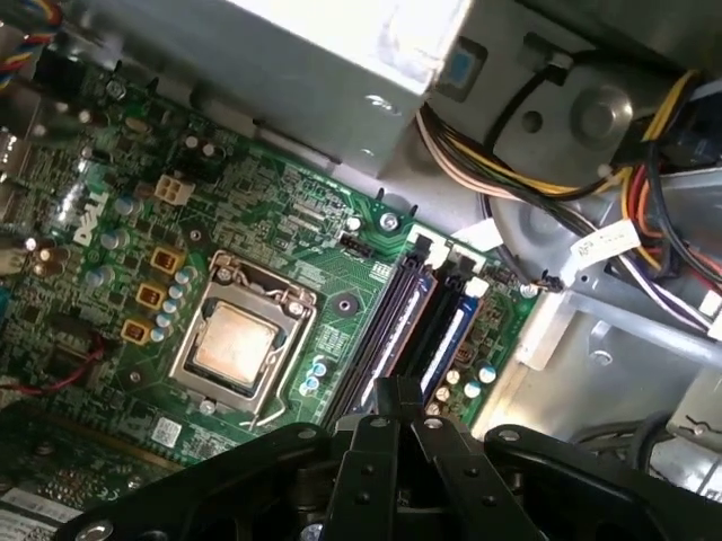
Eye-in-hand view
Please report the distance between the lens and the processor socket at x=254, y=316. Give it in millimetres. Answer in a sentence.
The range from the camera to the processor socket at x=254, y=316 is 203 mm.
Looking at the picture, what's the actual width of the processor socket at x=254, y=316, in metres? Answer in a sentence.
The processor socket at x=254, y=316 is approximately 0.051 m in width.
